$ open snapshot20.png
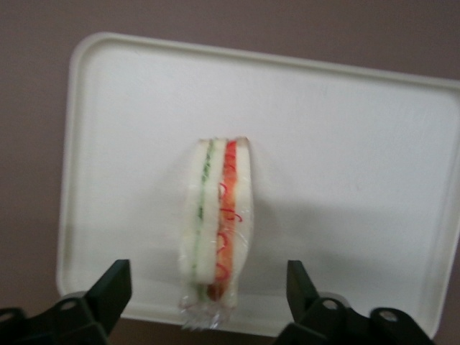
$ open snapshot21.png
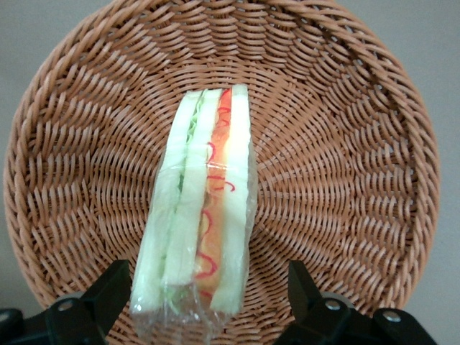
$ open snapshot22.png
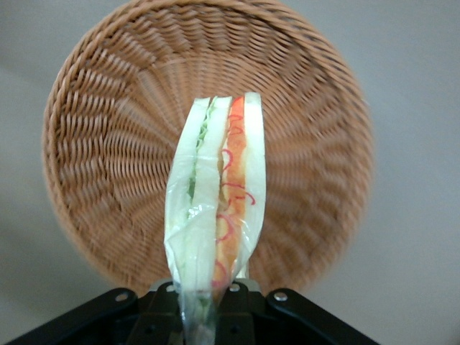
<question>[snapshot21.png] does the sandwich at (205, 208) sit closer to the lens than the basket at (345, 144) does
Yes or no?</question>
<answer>yes</answer>
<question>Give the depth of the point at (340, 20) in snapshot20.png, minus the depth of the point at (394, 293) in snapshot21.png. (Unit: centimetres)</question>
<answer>6.1 cm</answer>
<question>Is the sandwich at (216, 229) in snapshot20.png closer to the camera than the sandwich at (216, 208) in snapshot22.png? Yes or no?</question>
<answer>no</answer>
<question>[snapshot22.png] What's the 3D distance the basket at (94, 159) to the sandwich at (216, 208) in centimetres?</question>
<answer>approximately 20.0 cm</answer>
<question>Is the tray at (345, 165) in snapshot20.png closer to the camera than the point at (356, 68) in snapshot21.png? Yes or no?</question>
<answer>no</answer>
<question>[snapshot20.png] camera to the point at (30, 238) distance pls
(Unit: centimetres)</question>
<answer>approximately 27.9 cm</answer>
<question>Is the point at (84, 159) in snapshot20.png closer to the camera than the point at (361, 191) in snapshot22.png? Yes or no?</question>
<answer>no</answer>
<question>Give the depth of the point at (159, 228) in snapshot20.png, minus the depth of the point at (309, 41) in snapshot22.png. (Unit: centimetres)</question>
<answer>6.0 cm</answer>
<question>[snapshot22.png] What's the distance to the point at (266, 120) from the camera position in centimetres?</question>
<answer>approximately 26.8 cm</answer>
